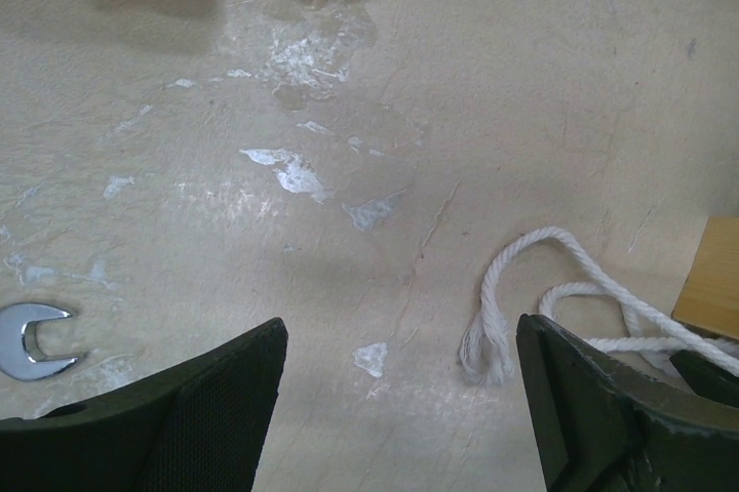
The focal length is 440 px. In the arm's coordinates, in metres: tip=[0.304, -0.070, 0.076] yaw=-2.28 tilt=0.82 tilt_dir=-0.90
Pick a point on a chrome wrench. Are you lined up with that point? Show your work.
Chrome wrench: pixel (27, 341)
Spot straight below the gripper: (387, 294)
Error right in the image ≈ -0.149 m
Error up in the image ≈ -0.017 m
Image right, in the arm's axes = (cos(yaw), sin(yaw)) = (cos(-2.28), sin(-2.28)) = (-0.651, -0.759)
Image up, in the arm's axes = (-sin(yaw), cos(yaw)) = (0.759, -0.651)
Move = error right × image right + error up × image up = -0.149 × (-0.651, -0.759) + (-0.017) × (0.759, -0.651) = (0.084, 0.124) m
Target = tip + move = (0.304, -0.070) + (0.084, 0.124) = (0.388, 0.054) m
Distance to move = √(0.084² + 0.124²) = 0.150 m
Lined up (within 0.02 m)? 0.150 ≥ 0.02, so no
